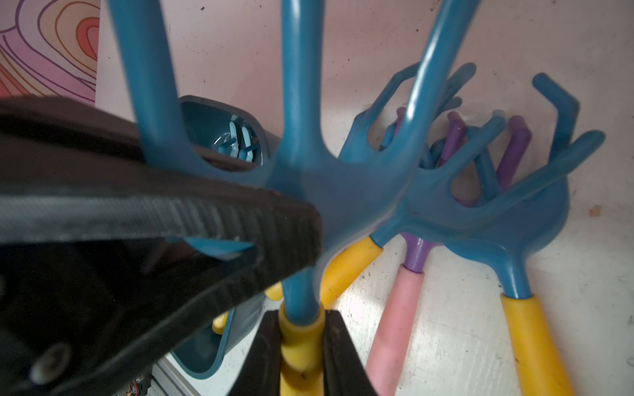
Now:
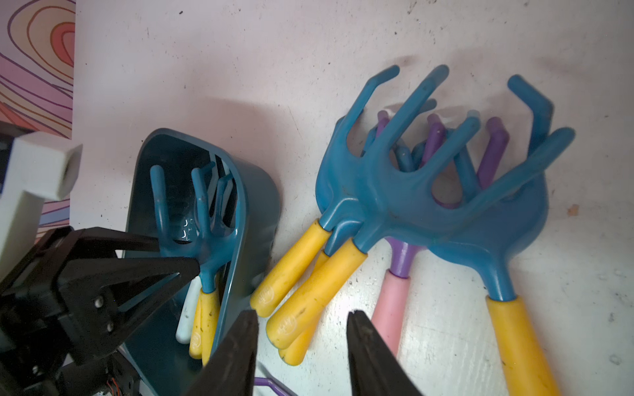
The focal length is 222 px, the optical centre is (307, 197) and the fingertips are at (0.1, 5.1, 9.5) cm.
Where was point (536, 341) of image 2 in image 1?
[551, 340]
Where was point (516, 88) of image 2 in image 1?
[542, 86]
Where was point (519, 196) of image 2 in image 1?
[539, 196]
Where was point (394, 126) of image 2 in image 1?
[416, 122]
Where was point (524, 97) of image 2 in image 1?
[550, 96]
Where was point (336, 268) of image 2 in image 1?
[351, 260]
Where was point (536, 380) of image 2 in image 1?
[550, 378]
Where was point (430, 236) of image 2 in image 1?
[447, 233]
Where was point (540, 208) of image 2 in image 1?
[561, 208]
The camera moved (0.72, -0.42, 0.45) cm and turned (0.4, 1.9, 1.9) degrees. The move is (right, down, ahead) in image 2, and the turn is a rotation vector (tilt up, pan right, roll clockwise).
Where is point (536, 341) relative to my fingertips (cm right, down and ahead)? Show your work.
In image 1: (551, 340)
Lens distortion: small
Corrected for the turn = (551, 340) rotated by (-0.4, -1.9, -1.9) degrees = (541, 329)
Parallax in y = 329 - 341 = -12 px
Pixels from centre = 329 - 197 = 132 px
Depth = (focal length * move down - pixels from centre * move ahead) / parallax = (222 * (-0.42) - 132 * 0.45) / (-12) = (-93.24 - 59.4) / (-12) = -152.64 / (-12) = 12.7 cm
Right of the camera ~ 13.1 cm
Down from the camera ~ 7.7 cm
Offset = (right, down, depth) - fingertips = (13.1, 7.7, 12.7) - (0.1, 5.1, 9.5) = (13.0, 2.6, 3.2) cm
Would closing now pinch that exact spot? no
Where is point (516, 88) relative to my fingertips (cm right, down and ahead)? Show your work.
In image 1: (542, 86)
Lens distortion: small
Corrected for the turn = (542, 86) rotated by (-0.4, -1.9, -1.9) degrees = (523, 84)
Parallax in x = 523 - 516 = 7 px, too small to triangulate
Depth by eye ~ 13.4 cm
Right of the camera ~ 12.7 cm
Down from the camera ~ -6.2 cm
Offset = (right, down, depth) - fingertips = (12.7, -6.2, 13.4) - (0.1, 5.1, 9.5) = (12.6, -11.3, 3.9) cm
Would closing now pinch that exact spot? no
